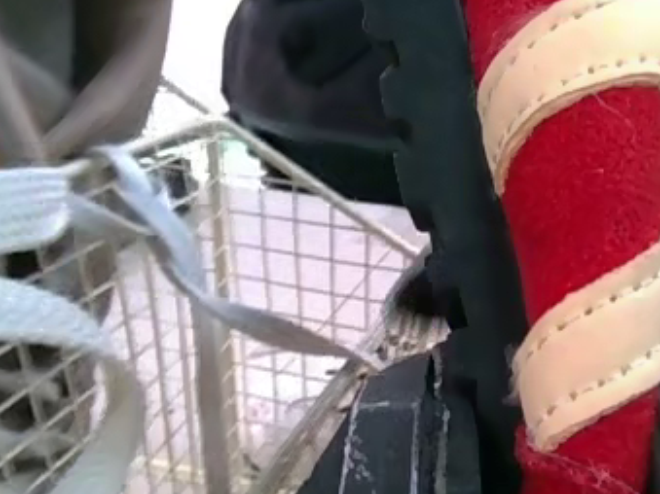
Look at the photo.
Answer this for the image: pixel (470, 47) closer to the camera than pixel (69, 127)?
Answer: Yes.
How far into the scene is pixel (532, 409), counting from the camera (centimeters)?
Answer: Depth: 6.7cm.
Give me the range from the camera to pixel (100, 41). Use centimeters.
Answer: Looks like 20.9cm.
